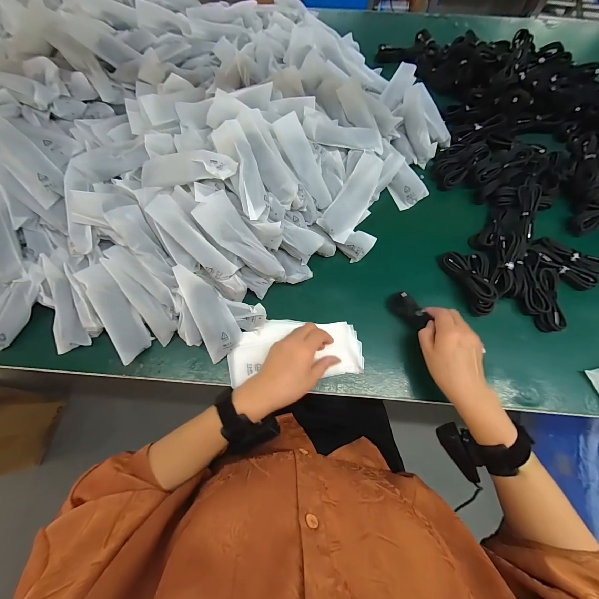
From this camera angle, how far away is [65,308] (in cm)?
41.4

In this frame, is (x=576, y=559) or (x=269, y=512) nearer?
(x=269, y=512)

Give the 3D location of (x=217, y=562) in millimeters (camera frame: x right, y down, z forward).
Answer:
(-61, 196, 198)

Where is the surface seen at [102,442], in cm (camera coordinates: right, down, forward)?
(-61.4, 44.4, 82.8)

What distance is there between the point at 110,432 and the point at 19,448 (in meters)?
0.52

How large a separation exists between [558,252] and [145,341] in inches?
28.53

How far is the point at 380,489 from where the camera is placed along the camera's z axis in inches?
10.59

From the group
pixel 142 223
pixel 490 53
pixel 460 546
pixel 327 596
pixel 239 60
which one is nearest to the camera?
pixel 327 596

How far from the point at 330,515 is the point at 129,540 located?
171 mm

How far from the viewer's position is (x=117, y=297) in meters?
0.41

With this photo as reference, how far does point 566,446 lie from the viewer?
0.85 m

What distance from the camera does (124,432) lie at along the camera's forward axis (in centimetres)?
87.1

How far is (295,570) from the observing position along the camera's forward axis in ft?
0.62

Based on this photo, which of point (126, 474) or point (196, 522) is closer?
point (196, 522)

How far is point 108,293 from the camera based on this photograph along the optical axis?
0.41 meters

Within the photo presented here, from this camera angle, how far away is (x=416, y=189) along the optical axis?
51.4 cm

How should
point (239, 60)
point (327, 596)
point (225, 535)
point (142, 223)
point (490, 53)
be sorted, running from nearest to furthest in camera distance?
point (327, 596) → point (225, 535) → point (142, 223) → point (239, 60) → point (490, 53)

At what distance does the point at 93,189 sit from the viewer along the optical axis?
15.90 inches

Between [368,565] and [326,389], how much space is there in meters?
0.21

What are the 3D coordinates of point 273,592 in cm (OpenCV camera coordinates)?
(-1.7, 19.8, 18.0)

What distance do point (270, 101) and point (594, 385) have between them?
683 mm

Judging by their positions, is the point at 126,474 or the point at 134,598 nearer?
the point at 134,598

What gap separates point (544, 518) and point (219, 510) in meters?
0.34
